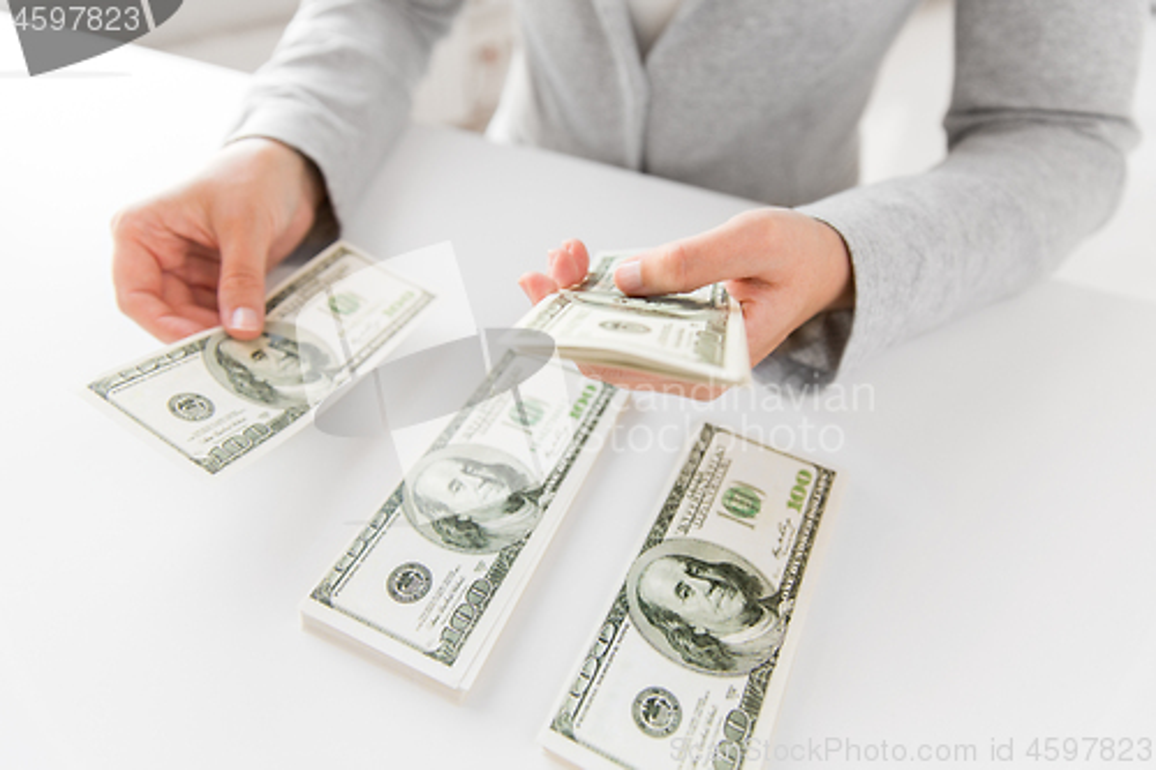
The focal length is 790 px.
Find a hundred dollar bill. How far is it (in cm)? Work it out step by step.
Location: (269, 368)
Edges: (144, 428), (445, 243)
Size in the image = √((445 − 144)² + (428 − 243)²) = 353 px
Real size ≈ 13.5 cm
Depth = focal length × real size ÷ size in the image = 790 × 13.5 ÷ 353 = 30.2 cm
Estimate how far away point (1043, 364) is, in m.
0.330
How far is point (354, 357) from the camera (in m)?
0.311
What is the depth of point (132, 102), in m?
0.435
